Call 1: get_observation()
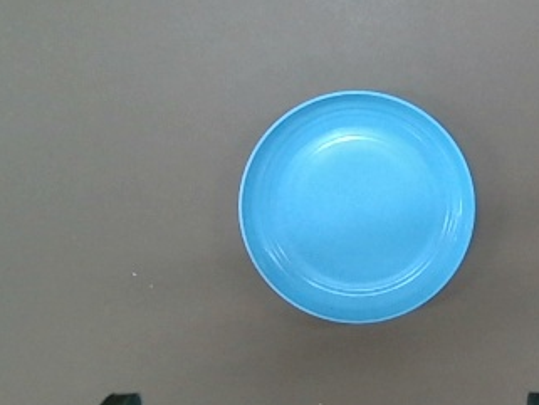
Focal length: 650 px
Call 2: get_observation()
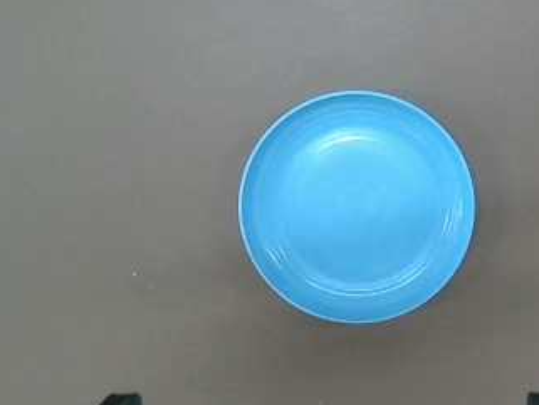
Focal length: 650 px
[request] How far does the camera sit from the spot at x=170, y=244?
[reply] The depth is 23.4 in.
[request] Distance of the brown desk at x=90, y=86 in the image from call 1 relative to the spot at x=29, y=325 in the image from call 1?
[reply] They're about 8.7 in apart.
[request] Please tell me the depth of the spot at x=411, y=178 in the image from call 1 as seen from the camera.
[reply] Its depth is about 21.5 in.
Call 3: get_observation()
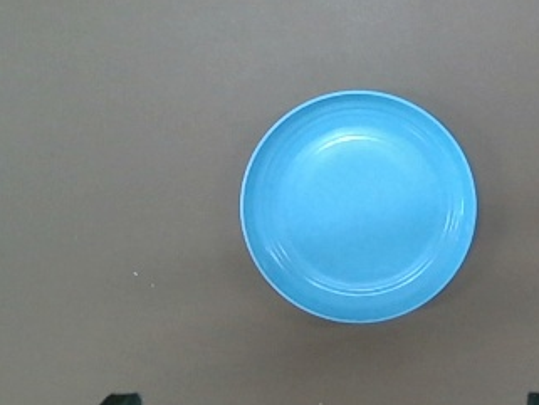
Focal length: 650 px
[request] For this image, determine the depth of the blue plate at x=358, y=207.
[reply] Roughly 22.0 in from the viewpoint.
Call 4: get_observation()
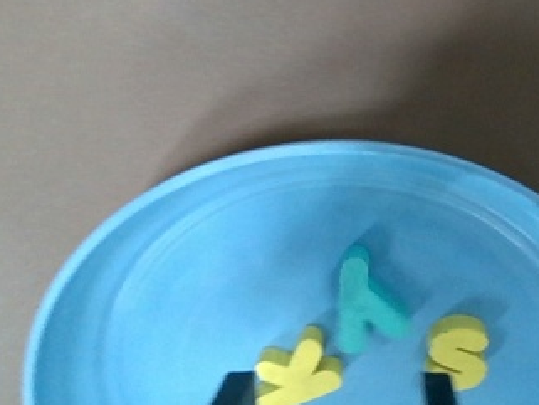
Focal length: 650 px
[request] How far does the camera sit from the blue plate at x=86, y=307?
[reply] I'd say 8.3 in.
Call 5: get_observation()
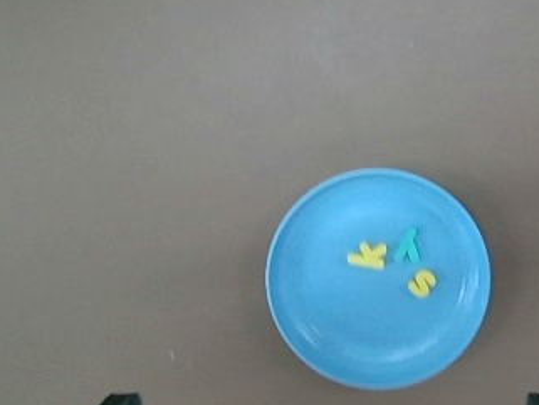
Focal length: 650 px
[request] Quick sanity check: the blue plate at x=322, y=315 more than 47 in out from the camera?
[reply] Nope
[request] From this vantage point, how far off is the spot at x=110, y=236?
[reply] 24.7 in or so.
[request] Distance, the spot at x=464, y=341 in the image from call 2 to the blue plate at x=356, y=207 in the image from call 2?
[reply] Roughly 6.1 in.
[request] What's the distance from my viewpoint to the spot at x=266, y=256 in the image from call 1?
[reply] 22.3 in or so.
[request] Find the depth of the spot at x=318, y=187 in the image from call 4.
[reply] Around 7.3 in.
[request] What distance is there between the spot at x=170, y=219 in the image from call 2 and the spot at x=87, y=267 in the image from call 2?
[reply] Best guess: 3.4 in.
